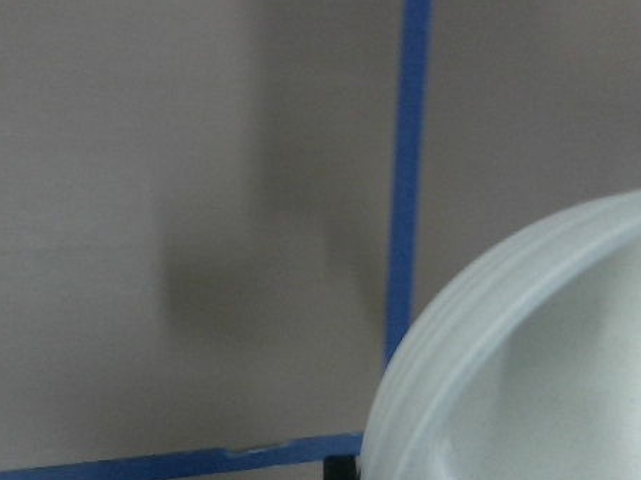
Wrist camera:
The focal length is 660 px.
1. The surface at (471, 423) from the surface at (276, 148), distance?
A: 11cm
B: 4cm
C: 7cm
A
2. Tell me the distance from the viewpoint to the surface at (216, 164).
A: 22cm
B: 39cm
A
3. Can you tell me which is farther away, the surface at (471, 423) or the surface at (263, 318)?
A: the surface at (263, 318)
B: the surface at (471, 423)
A
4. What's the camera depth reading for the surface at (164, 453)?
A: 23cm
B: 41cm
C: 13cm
A
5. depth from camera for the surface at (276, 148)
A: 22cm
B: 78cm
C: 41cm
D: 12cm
A
